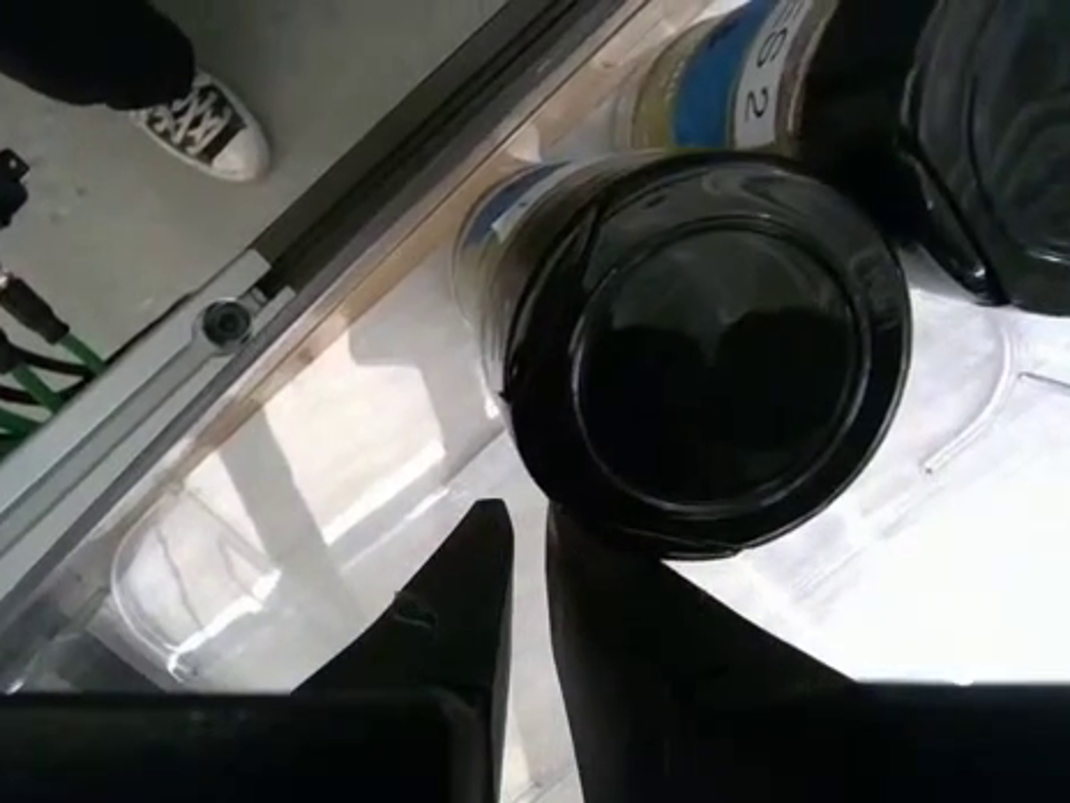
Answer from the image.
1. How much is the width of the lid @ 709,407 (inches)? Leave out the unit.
1.7
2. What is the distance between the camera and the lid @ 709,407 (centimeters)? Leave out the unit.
8.1
